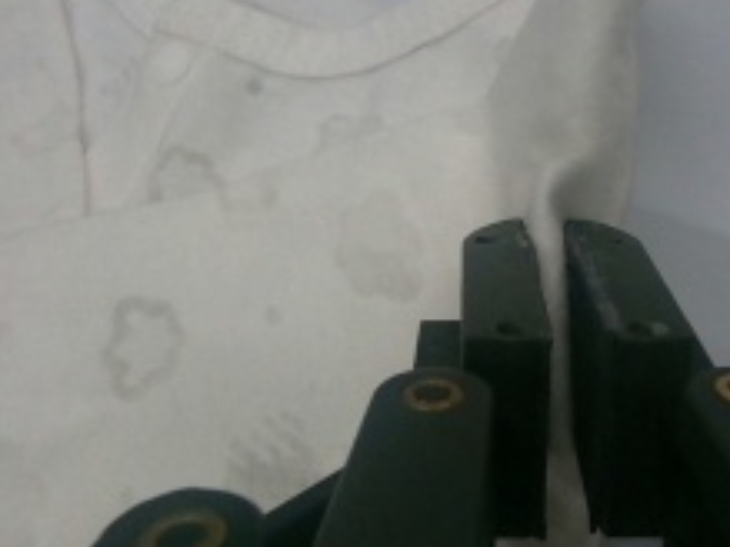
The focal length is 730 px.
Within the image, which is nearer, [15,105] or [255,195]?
[255,195]

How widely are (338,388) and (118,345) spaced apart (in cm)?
3.9

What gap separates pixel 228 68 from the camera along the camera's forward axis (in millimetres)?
151

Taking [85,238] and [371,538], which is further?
[85,238]

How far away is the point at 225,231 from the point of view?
0.134 m

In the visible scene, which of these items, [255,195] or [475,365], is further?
[255,195]

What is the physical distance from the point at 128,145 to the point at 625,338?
11.3cm

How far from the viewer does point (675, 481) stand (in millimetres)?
71

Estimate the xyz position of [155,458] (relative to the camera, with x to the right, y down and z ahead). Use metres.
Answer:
(-0.029, 0.026, 0.107)

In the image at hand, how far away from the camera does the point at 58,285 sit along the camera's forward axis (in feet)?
0.458

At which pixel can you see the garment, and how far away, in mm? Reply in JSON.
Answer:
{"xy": [201, 365], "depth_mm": 114}

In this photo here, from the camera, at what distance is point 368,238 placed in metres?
0.111

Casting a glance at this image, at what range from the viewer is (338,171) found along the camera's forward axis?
0.131m

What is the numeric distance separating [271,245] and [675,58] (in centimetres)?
7.5

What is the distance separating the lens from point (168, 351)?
115mm

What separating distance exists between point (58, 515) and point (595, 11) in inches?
4.01

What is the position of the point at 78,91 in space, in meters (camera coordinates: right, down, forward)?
(-0.058, -0.038, 0.164)

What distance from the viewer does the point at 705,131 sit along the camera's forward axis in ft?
0.358
